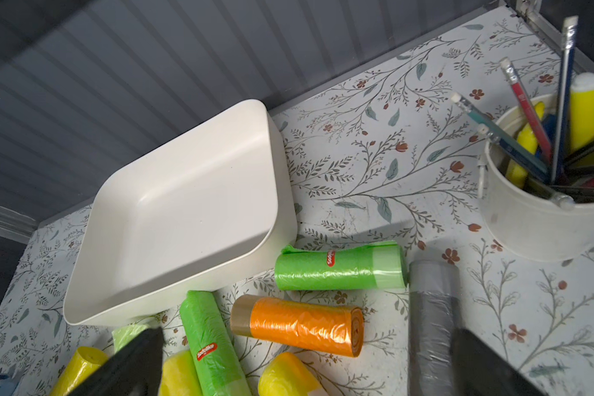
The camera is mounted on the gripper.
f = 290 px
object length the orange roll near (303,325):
14.9 centimeters
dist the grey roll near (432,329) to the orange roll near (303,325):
12.4 centimeters
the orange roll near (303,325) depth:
29.7 centimeters
